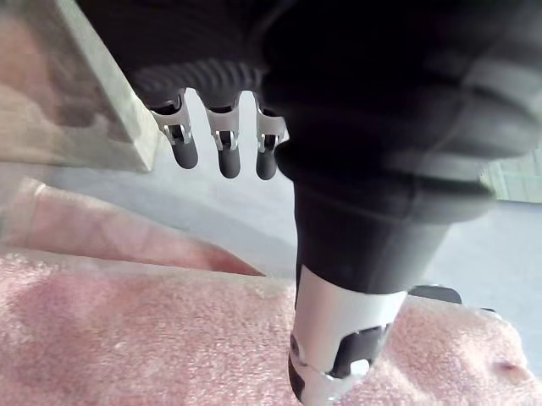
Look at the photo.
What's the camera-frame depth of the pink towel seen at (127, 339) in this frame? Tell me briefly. 13.3 centimeters or so.
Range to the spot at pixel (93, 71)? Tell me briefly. Somewhere near 13.4 centimeters.
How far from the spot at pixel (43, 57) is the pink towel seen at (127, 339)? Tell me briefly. approx 14.9 centimeters
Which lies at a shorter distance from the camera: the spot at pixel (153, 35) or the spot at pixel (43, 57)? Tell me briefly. Should be the spot at pixel (153, 35).
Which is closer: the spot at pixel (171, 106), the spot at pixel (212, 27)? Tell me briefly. Going with the spot at pixel (212, 27).
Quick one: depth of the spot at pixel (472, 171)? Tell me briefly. Close to 5.2 centimeters.
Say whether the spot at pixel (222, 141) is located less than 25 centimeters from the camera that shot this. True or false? True
